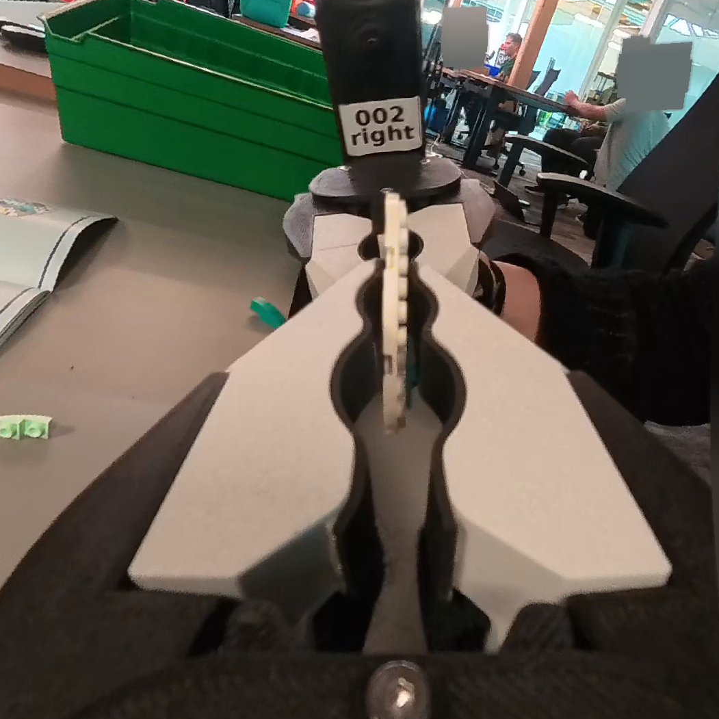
> How far is it from the light green brick @ (24, 427) over to the long white studded lego plate @ (392, 306)?
16.4cm
> Need the closer of the long white studded lego plate @ (392, 306) and the light green brick @ (24, 427) to the camera.
The long white studded lego plate
> What distance is the spot at pixel (502, 650) from the camera at?
6.1cm
> What's the camera depth reading for the spot at pixel (613, 659)?
5.7cm
> Distance of the spot at pixel (676, 208) from the lens?
107.7cm
